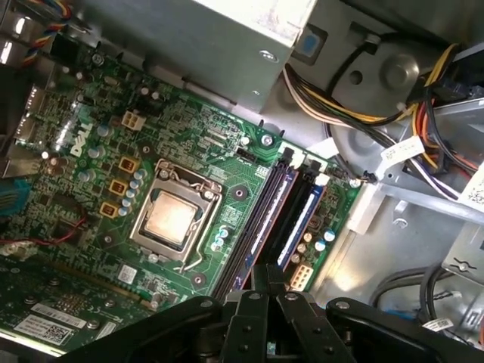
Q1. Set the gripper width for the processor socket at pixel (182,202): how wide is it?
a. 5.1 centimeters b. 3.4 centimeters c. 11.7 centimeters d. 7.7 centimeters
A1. a

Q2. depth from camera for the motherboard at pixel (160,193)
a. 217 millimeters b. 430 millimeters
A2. a

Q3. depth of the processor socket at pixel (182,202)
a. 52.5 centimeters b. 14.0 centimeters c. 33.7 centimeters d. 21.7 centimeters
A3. d

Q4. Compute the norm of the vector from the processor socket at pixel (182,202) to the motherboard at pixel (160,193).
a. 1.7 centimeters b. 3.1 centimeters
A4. a

